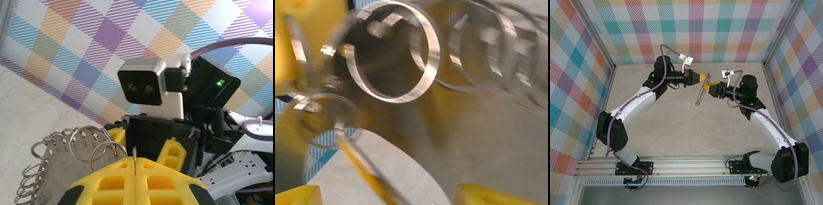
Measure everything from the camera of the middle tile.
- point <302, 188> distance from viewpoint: 9 centimetres.
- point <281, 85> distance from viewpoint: 8 centimetres.
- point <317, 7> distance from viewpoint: 8 centimetres.
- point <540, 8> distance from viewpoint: 65 centimetres.
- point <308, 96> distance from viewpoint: 8 centimetres.
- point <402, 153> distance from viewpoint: 62 centimetres.
